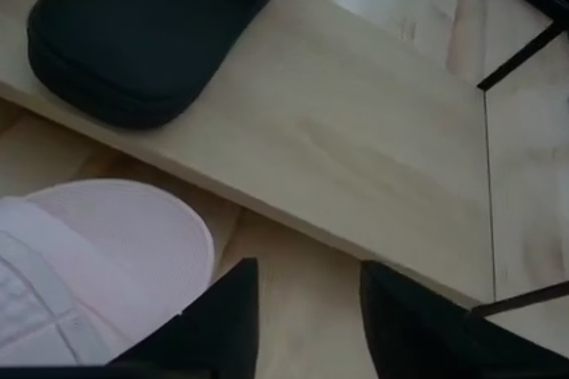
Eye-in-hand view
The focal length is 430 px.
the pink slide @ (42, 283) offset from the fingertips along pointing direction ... 0.8 inches
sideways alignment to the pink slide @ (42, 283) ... 3.2 inches left
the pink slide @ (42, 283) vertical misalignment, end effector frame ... 0.5 inches down
